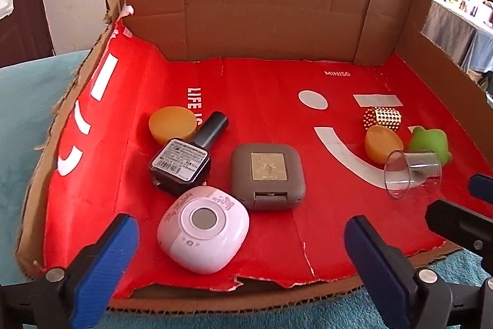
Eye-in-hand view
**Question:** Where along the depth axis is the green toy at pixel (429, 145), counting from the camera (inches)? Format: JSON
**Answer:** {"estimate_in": 7.5}

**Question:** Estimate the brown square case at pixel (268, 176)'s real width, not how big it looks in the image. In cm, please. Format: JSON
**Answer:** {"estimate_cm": 4.8}

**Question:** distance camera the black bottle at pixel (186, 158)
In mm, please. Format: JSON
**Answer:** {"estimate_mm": 178}

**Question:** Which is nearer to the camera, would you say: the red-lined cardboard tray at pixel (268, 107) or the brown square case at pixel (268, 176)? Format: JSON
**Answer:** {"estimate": "brown square case"}

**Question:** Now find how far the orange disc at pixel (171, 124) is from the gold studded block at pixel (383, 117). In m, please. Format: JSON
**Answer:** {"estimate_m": 0.187}

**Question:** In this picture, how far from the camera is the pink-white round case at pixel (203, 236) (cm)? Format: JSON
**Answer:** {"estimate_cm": 13.7}

